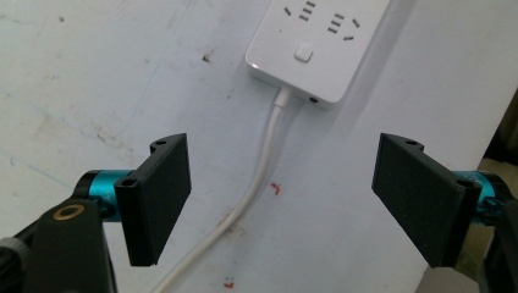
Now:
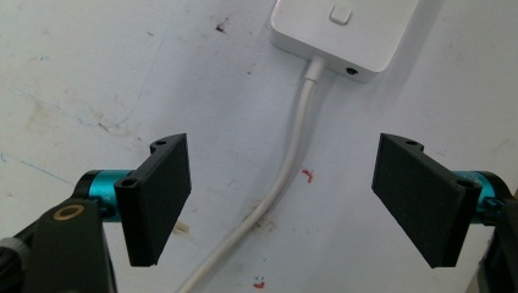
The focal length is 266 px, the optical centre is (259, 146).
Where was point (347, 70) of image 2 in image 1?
[310, 99]
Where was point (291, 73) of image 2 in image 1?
[264, 99]
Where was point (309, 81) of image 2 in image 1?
[277, 107]
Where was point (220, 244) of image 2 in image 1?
[196, 247]
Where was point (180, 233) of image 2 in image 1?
hidden
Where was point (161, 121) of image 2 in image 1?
[151, 135]
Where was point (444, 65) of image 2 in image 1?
[395, 97]
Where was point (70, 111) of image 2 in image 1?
[73, 124]
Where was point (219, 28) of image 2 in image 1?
[205, 58]
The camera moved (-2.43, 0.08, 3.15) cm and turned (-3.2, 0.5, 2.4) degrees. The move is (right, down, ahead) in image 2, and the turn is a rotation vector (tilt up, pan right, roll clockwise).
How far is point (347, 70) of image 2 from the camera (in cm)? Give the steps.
Match in image 1: (310, 99)
Lens distortion: small
Corrected for the turn = (310, 99) rotated by (3.2, -0.5, -2.4) degrees = (306, 82)
Parallax in x = 306 - 347 = -41 px
Pixels from centre = 306 - 259 = 47 px
Depth = (focal length × move right - pixels from centre × move ahead) / parallax = (266 × (-2.43) - 47 × 3.15) / (-41) = (-646.38 - 148.05) / (-41) = -794.43 / (-41) = 19.4 cm
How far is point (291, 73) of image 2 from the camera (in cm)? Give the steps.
Match in image 1: (264, 99)
Lens distortion: small
Corrected for the turn = (264, 99) rotated by (3.2, -0.5, -2.4) degrees = (259, 83)
Parallax in x = 259 - 291 = -32 px
Pixels from centre = 259 - 259 = 0 px
Depth = (focal length × move right - pixels from centre × move ahead) / parallax = (266 × (-2.43) - 0 × 3.15) / (-32) = (-646.38 - 0) / (-32) = -646.38 / (-32) = 20.2 cm
